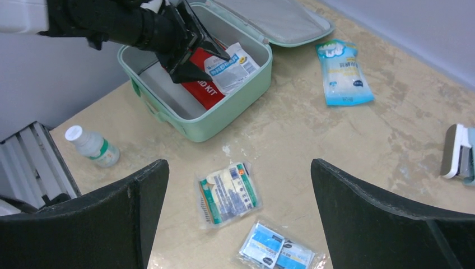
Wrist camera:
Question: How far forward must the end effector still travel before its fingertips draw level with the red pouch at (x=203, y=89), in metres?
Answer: 0.302 metres

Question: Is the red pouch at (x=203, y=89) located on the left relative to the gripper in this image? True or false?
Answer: true

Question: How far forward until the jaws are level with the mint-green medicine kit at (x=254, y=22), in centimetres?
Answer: 39.6 centimetres

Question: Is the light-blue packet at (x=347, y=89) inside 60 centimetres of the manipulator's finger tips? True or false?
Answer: true

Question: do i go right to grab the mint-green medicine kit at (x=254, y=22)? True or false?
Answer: true

